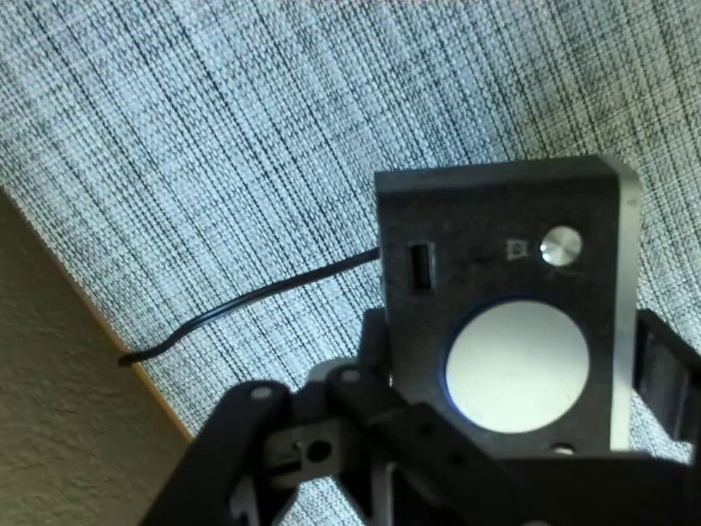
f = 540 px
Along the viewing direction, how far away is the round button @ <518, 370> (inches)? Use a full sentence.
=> The round button @ <518, 370> appears at a camera distance of 5.6 in.
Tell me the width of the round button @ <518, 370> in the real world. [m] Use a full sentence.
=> The span of the round button @ <518, 370> from edge to edge is 0.039 m.
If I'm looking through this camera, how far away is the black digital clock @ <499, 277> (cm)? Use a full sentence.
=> In camera coordinates, the black digital clock @ <499, 277> has a depth of 13.8 cm.
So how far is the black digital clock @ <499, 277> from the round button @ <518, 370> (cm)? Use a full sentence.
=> The vector from the black digital clock @ <499, 277> to the round button @ <518, 370> has a length of 2.6 cm.
